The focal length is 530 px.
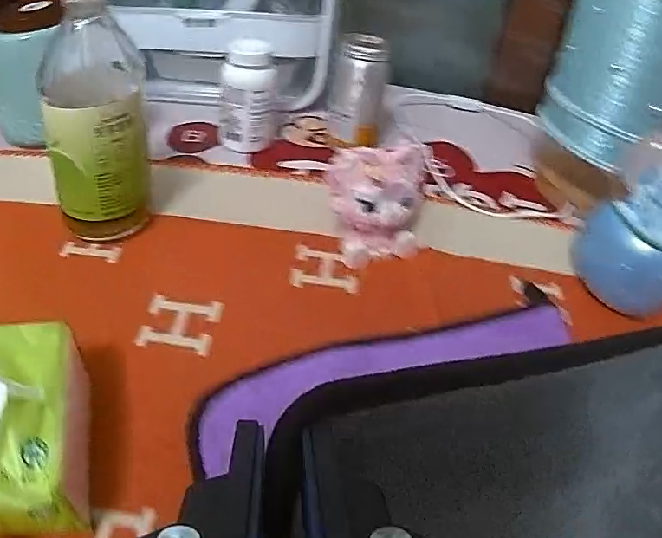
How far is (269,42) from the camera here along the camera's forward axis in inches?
19.27

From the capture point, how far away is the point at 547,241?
463mm

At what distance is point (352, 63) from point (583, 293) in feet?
0.931

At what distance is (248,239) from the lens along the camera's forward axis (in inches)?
15.80

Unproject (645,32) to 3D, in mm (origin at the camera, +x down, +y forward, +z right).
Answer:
(-205, 368, 275)

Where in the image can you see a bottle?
[95,121]

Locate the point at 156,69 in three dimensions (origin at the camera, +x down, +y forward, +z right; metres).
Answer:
(-0.228, 0.550, -0.191)

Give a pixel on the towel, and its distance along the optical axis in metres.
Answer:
[551, 452], 0.140 metres

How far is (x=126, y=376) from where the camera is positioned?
29.7 centimetres

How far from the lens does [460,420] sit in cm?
13.9

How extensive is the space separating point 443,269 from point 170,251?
0.208m

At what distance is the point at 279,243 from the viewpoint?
0.404 meters

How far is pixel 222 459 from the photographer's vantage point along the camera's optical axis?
0.867ft

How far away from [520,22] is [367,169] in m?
0.464

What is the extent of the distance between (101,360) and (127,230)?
0.116 meters

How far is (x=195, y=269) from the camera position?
370 millimetres

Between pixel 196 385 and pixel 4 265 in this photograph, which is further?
pixel 4 265

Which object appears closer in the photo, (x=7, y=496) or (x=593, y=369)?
(x=593, y=369)
